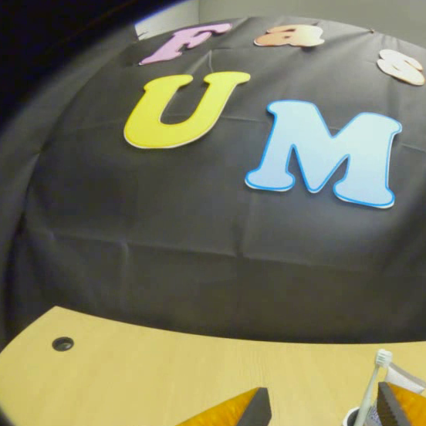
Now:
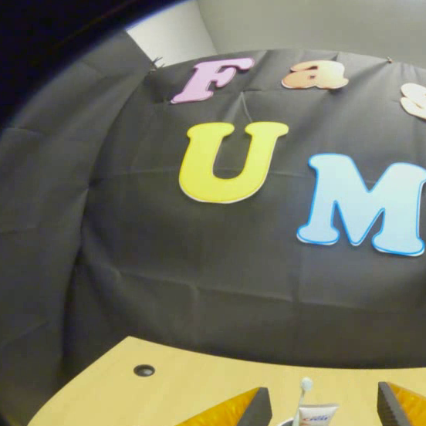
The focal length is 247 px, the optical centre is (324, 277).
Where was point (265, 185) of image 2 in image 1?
[215, 129]
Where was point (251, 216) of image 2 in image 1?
[196, 162]
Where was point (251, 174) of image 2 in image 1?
[201, 118]
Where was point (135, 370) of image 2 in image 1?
[54, 343]
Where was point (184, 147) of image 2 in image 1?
[138, 98]
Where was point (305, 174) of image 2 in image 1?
[261, 118]
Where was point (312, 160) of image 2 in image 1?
[272, 105]
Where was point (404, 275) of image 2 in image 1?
[369, 229]
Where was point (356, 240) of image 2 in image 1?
[314, 187]
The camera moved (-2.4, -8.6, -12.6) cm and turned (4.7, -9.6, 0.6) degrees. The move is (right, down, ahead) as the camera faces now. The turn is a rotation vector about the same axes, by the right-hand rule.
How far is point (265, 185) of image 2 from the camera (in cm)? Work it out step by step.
Same point in image 1: (215, 129)
Lens distortion: too large to triangulate
Estimated depth ≈ 71.4 cm
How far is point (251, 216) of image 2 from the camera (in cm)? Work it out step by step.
Same point in image 1: (196, 162)
Lens distortion: too large to triangulate
Estimated depth ≈ 72.5 cm
